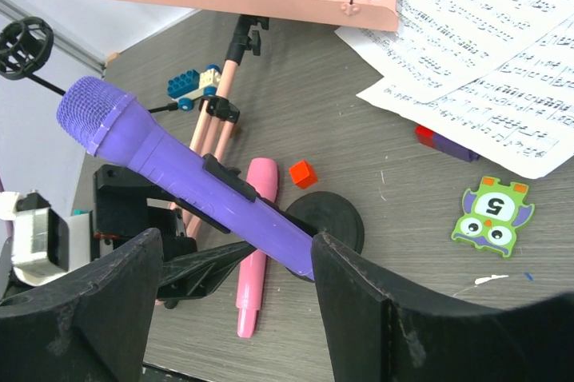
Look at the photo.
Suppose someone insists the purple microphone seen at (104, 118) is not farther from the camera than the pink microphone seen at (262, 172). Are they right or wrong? right
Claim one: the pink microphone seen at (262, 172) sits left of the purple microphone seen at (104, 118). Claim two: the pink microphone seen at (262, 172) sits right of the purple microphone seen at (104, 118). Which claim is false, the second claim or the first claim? the first claim
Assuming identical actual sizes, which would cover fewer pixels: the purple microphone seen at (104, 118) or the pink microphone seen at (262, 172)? the pink microphone
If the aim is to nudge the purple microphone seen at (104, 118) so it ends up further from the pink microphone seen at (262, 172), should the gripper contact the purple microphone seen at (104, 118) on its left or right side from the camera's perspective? right
